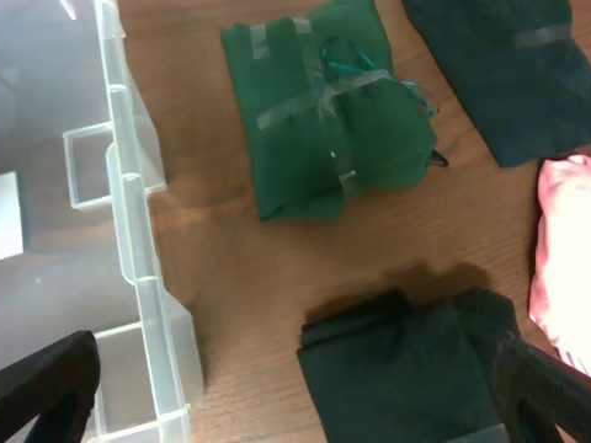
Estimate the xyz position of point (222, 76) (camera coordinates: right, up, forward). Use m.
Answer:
(-0.066, 0.132, 0.362)

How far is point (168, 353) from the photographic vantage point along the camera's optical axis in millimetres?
168

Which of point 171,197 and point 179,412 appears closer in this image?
point 179,412

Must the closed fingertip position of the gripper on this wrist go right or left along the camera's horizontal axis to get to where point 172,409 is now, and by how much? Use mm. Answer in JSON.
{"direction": "left", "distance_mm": 49}

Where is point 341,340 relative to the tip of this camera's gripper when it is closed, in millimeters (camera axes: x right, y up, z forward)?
(31, -45, 171)

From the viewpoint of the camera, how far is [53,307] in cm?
29.8

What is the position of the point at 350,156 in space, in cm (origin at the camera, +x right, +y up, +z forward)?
(4.0, 4.8, 29.5)

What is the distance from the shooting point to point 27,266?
0.306 metres

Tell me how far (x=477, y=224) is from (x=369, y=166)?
106 millimetres

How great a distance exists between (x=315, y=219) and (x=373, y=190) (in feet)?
0.180

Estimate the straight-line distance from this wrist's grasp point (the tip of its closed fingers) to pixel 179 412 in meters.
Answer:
0.092

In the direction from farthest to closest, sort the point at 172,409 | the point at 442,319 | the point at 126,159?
the point at 442,319 → the point at 126,159 → the point at 172,409

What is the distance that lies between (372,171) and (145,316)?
0.616ft

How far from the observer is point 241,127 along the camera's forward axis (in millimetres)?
347

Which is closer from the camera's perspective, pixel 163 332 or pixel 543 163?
pixel 163 332

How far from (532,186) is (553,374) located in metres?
0.304

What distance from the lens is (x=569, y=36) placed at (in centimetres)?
34.2

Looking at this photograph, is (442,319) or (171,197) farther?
(171,197)

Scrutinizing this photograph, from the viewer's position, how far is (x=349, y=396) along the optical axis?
0.838ft

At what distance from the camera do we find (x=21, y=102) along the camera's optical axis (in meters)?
0.294

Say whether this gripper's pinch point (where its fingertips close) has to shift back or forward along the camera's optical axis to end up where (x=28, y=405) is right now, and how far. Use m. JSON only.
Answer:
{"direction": "back", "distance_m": 0.023}

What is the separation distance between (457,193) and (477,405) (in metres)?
0.162

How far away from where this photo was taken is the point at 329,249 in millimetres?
316

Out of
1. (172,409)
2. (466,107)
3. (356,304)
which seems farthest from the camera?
(466,107)

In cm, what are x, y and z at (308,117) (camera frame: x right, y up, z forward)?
(1.0, 8.0, 30.7)

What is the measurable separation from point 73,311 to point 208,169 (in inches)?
5.92

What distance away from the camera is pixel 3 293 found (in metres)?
0.300
